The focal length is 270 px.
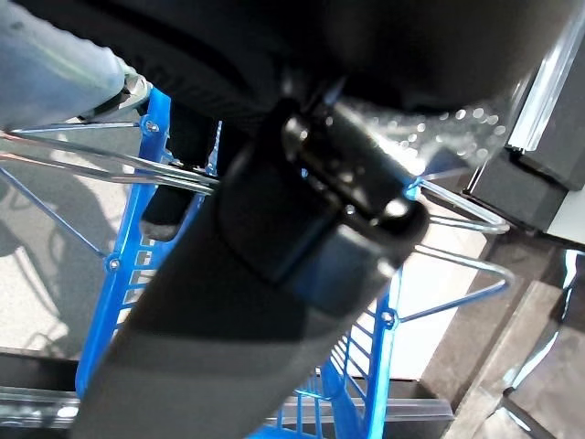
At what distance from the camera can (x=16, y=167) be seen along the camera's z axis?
392 millimetres

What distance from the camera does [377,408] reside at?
218 millimetres

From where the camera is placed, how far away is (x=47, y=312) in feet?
1.520

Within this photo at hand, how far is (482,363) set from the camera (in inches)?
29.53

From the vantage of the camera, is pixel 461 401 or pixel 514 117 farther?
pixel 461 401

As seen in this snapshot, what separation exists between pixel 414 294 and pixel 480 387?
32.0 cm

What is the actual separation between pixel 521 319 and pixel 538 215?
29.7 cm

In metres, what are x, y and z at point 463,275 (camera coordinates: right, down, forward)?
(0.500, 0.124, 0.814)

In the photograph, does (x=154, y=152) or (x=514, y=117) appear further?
(x=514, y=117)

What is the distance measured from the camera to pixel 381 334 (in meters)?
0.223

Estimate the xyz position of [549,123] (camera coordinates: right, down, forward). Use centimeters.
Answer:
(46.4, -20.4, 49.0)

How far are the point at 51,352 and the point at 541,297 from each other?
112.5 centimetres

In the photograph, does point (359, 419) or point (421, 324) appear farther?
point (421, 324)

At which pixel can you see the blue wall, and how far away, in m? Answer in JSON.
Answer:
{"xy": [113, 302], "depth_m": 0.236}

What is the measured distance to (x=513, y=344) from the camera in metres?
0.748

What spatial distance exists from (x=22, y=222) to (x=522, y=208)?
0.925 m

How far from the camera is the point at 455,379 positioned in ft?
2.626

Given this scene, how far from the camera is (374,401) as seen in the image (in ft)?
0.716
